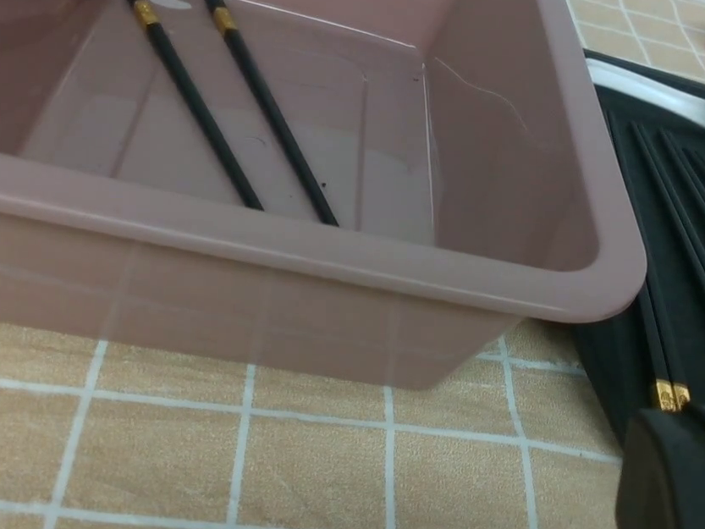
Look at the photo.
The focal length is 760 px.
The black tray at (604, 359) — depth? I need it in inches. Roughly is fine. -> 12 inches.
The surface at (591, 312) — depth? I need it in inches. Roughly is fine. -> 8 inches.
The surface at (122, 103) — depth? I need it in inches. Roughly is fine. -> 14 inches.
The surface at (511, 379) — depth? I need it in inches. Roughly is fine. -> 11 inches.
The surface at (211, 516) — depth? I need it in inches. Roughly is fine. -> 9 inches.
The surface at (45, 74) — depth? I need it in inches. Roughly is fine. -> 13 inches.
